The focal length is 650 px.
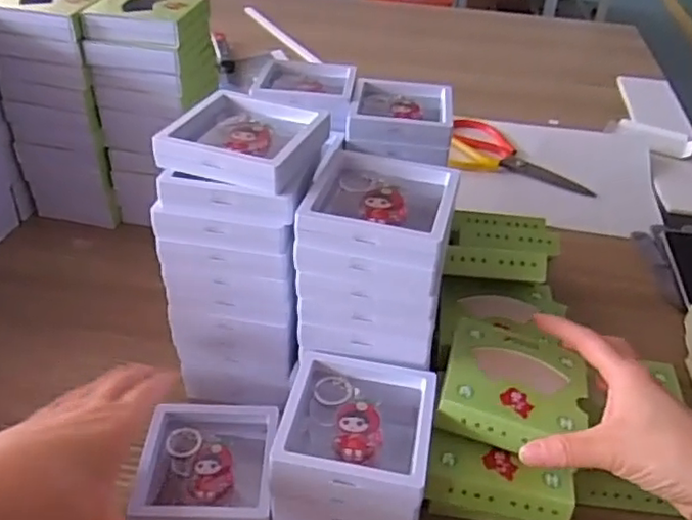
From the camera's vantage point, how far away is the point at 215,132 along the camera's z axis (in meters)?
0.448

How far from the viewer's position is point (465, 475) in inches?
15.82

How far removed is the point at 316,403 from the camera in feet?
1.372

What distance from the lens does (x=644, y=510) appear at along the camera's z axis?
0.450 metres

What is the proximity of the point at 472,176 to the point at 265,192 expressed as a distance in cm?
48.8

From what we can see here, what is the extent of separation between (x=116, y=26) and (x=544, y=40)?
3.544ft

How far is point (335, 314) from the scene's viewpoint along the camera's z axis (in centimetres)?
42.2

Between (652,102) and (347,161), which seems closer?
(347,161)

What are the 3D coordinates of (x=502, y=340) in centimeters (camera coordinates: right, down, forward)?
(11.0, 5.6, 45.7)

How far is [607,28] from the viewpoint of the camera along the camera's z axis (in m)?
1.348

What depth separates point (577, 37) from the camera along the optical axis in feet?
4.467

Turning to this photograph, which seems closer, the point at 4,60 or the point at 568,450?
the point at 568,450

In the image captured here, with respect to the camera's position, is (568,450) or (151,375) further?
(151,375)

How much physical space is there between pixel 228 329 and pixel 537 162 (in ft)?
1.796

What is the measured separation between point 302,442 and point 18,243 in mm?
438

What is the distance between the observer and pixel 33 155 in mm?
687

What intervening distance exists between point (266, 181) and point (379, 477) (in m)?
0.187

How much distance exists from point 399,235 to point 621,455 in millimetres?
174

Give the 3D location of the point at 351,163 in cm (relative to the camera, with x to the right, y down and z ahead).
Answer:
(0.4, -6.7, 45.1)

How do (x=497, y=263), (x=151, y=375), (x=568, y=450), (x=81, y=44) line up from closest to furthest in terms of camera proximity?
(x=568, y=450)
(x=151, y=375)
(x=497, y=263)
(x=81, y=44)

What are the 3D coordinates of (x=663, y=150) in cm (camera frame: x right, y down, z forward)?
(44.6, -15.3, 91.7)

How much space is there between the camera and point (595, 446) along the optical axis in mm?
371

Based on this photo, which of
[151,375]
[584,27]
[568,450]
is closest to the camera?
[568,450]
